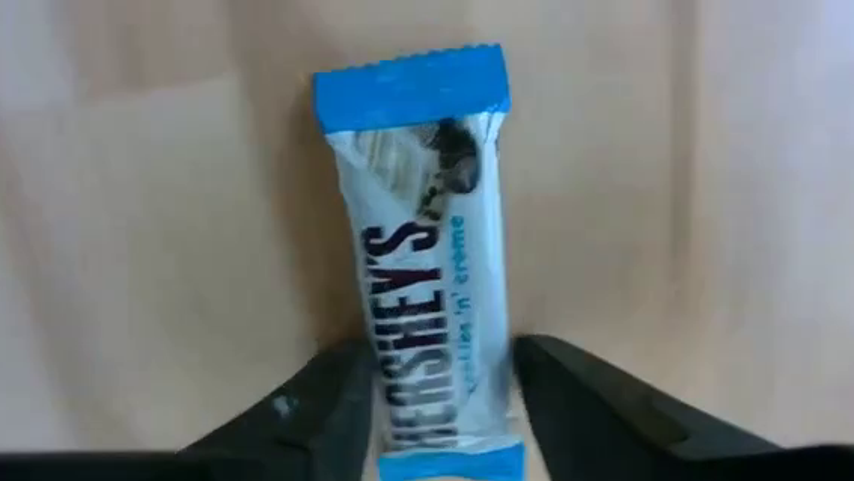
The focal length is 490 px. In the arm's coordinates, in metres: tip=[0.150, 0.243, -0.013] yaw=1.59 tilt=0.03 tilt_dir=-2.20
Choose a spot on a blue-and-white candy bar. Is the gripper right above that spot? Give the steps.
Blue-and-white candy bar: at (428, 258)
Going straight down, the gripper lands at: (460, 352)
Gap right in the picture ≈ -0.007 m
Gap up in the picture ≈ 0.027 m
Picture right, in the arm's axes = (cos(yaw), sin(yaw)) = (cos(1.59), sin(1.59)) = (-0.019, 1.000)
Picture up, in the arm's axes = (-sin(yaw), cos(yaw)) = (-1.000, -0.019)
Move = gap right × picture right + gap up × picture up = -0.007 × (-0.019, 1.000) + 0.027 × (-1.000, -0.019) = (-0.027, -0.008) m
Goal = tip + move = (0.150, 0.243) + (-0.027, -0.008) = (0.123, 0.235) m
Distance to move = √((-0.027)² + (-0.008)²) = 0.028 m
Lined up (within 0.02 m)? 0.028 ≥ 0.02, so no
